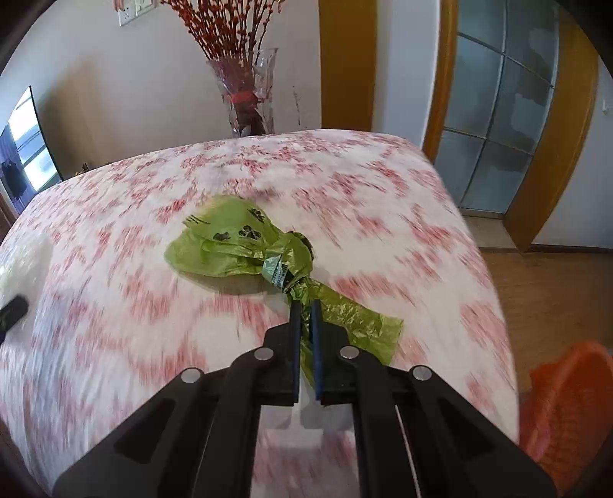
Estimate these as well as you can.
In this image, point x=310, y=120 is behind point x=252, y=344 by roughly 21.8 inches.
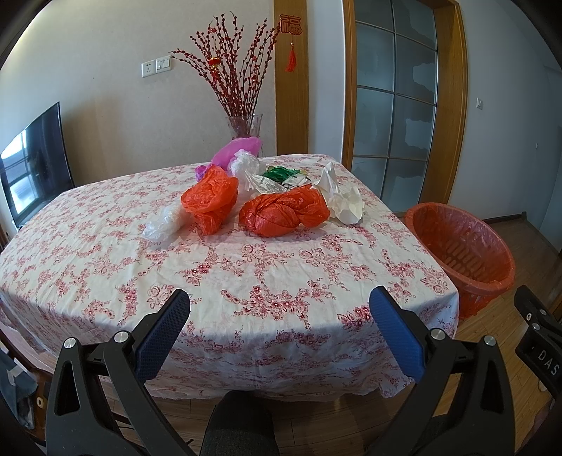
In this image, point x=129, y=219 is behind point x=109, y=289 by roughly 6.0 inches.
